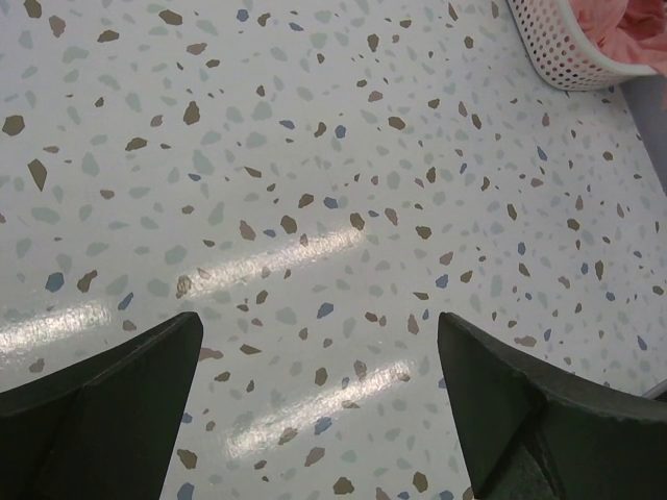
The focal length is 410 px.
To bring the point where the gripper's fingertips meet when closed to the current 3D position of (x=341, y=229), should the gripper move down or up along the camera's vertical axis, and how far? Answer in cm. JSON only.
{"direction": "up", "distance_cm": 4.8}

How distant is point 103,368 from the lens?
0.09 meters

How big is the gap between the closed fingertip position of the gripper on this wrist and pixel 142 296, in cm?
24.4

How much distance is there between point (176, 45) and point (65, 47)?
0.306 ft

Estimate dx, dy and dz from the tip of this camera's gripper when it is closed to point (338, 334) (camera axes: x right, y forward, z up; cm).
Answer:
(0.6, 23.7, -5.3)

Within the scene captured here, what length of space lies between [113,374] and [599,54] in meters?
0.57

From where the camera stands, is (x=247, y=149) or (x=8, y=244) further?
(x=247, y=149)

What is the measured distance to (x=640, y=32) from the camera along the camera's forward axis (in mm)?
574

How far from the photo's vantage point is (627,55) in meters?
0.54

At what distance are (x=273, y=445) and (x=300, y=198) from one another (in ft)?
0.74

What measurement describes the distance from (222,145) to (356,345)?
229mm

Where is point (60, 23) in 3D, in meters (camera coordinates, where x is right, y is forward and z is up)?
(-0.248, 0.357, 0.204)

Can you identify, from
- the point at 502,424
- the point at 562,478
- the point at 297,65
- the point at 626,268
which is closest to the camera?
the point at 562,478

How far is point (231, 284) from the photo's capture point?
362mm

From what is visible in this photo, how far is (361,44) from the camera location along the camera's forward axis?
1.517 ft

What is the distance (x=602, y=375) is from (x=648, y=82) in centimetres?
44.9

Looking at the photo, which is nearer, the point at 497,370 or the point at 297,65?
the point at 497,370

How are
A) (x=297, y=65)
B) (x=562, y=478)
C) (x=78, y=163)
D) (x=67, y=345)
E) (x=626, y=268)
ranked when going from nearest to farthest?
(x=562, y=478), (x=67, y=345), (x=78, y=163), (x=297, y=65), (x=626, y=268)

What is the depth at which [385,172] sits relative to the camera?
43.8cm

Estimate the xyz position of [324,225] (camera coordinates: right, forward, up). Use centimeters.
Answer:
(-1.5, 40.3, 2.8)

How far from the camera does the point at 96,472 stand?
8.3 cm

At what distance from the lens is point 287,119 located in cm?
41.2

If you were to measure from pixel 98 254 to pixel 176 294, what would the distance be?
0.07 metres

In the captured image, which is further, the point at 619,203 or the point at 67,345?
the point at 619,203

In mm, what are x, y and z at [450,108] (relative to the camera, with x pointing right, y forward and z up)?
(133, 488, 174)

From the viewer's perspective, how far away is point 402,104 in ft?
1.52

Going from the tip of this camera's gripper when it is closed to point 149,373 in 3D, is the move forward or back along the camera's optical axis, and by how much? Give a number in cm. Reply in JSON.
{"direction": "back", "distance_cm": 4.2}
